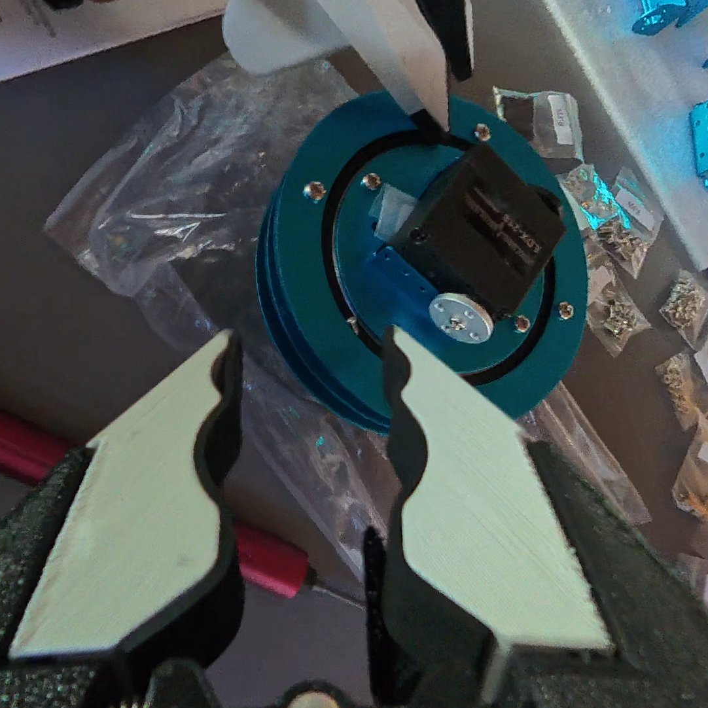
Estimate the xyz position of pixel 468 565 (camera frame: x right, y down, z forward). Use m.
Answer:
(0.015, 0.029, 0.071)

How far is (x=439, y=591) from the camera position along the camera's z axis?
0.067m

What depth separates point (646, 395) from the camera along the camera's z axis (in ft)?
1.020

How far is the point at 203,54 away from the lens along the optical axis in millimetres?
244

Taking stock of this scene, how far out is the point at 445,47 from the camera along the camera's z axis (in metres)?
0.205

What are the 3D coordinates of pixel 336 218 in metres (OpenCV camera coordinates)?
(-0.006, -0.042, 0.172)

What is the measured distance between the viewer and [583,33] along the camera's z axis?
0.339m

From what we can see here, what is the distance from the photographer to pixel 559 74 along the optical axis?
0.331 metres

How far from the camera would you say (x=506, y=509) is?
0.264ft

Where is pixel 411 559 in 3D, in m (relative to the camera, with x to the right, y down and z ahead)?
(0.008, 0.029, 0.071)

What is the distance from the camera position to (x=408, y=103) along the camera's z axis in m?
0.176

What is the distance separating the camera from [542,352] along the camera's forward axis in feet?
0.632
